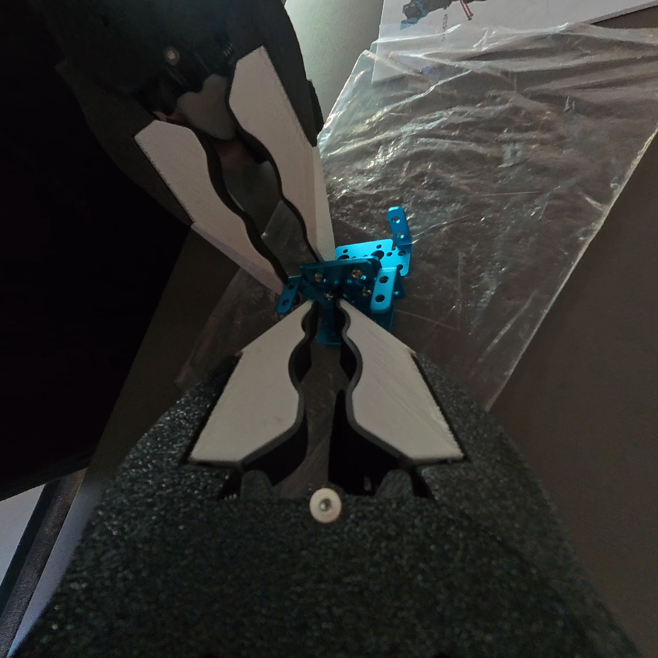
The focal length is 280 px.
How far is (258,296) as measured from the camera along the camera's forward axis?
18.9cm

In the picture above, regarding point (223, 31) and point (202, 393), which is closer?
point (202, 393)

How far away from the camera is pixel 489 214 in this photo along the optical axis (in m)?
0.145

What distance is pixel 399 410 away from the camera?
0.075m

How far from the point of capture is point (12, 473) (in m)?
0.183

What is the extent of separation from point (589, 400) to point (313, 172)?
15.3cm

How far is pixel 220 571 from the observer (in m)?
0.043

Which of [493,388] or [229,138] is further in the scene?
[229,138]

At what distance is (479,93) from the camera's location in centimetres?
16.3

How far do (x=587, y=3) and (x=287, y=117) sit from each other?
0.603 feet

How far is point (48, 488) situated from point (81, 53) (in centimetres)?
204.0

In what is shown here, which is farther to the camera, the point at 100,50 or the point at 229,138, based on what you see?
the point at 229,138

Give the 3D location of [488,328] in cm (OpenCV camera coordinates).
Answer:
(7.7, 0.0, 13.3)

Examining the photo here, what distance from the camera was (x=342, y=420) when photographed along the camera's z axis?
0.147 meters

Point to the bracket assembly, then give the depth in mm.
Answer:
[356, 281], 134 mm

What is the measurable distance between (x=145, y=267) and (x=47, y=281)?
0.195 feet

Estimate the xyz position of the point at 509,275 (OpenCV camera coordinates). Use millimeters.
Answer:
(88, -26, 135)

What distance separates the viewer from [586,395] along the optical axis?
0.374 ft

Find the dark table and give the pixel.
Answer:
(569, 391)
